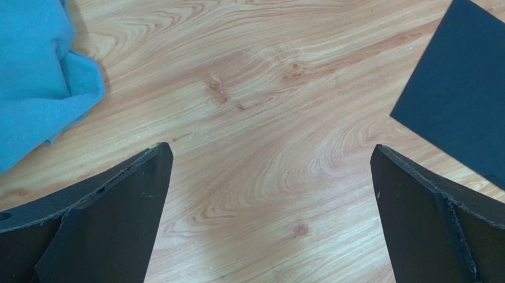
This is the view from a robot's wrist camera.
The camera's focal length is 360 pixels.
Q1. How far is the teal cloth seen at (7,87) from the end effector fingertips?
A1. About 28.4 centimetres.

